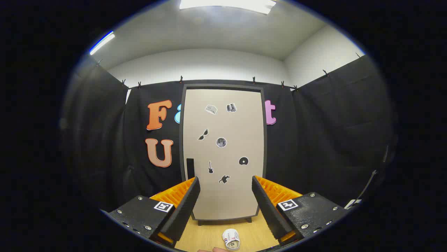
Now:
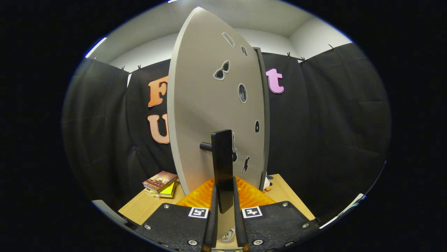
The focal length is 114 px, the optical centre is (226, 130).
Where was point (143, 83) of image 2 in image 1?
[142, 103]
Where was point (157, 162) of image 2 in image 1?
[152, 184]
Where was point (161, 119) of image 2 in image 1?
[159, 144]
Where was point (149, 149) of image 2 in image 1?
[144, 171]
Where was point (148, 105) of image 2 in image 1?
[147, 128]
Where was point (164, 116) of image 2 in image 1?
[163, 141]
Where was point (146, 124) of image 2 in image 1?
[143, 146]
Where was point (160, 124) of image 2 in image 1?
[158, 148]
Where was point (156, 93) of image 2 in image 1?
[156, 117]
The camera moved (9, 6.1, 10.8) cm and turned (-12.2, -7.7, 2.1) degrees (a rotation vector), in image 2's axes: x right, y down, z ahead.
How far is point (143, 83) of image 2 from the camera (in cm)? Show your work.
In image 1: (142, 103)
Lens distortion: too large to triangulate
Depth by eye ≈ 81.4 cm
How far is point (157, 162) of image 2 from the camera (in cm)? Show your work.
In image 1: (152, 184)
Lens distortion: too large to triangulate
Depth by eye ≈ 89.0 cm
